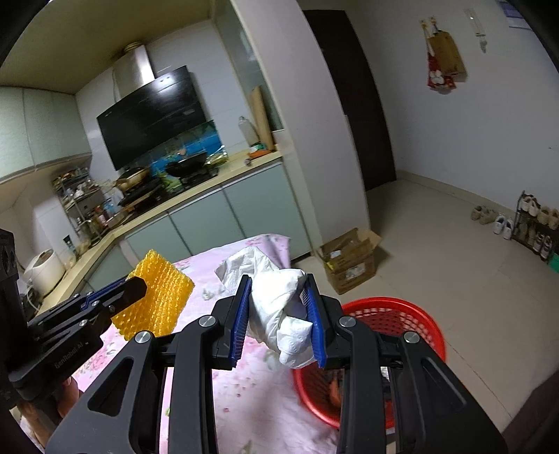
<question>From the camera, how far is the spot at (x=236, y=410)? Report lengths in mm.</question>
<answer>It's roughly 193 millimeters from the lens.</answer>
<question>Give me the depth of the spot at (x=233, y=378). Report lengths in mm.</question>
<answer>That's 241 millimeters.</answer>
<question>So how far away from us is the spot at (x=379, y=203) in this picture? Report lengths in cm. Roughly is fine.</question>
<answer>183 centimeters from the camera.</answer>
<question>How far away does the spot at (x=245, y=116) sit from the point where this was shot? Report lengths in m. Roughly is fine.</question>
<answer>Around 1.55 meters.</answer>
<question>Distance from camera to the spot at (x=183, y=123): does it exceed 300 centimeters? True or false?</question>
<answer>False</answer>
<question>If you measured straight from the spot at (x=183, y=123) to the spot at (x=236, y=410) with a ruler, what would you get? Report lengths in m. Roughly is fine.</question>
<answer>About 1.67 meters apart.</answer>
